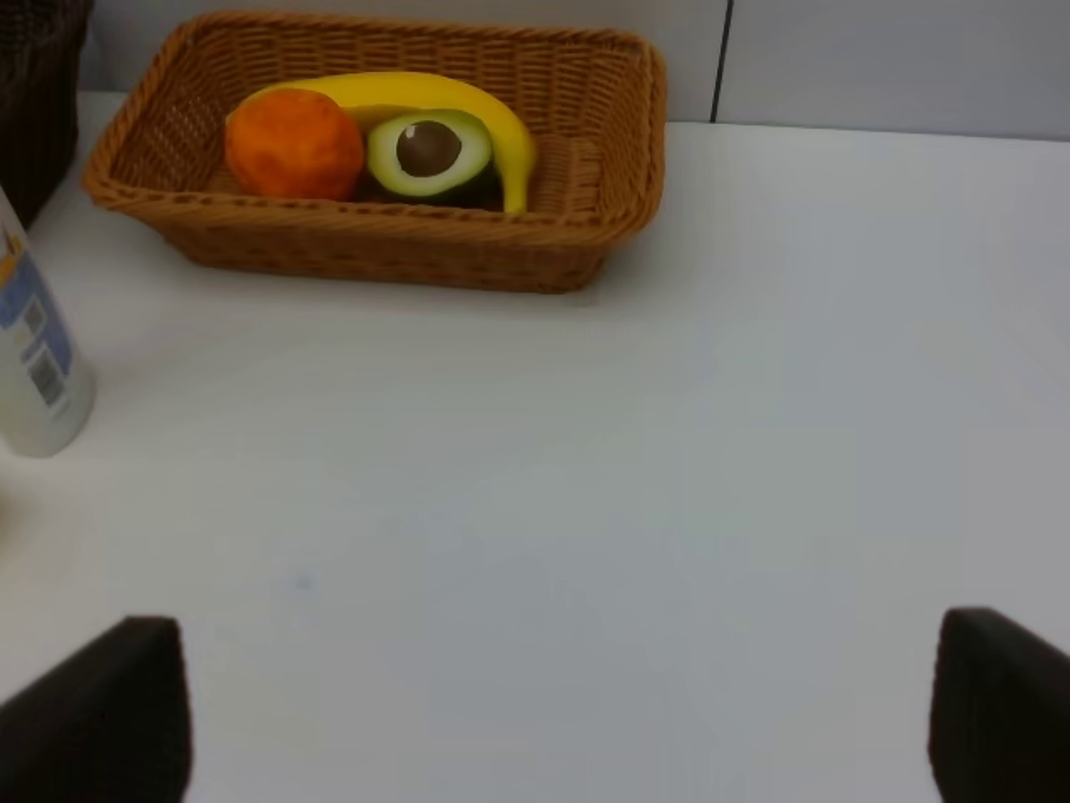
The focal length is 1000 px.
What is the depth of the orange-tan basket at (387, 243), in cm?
53.4
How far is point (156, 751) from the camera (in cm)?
10.8
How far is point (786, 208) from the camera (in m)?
0.619
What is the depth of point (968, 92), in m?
0.650
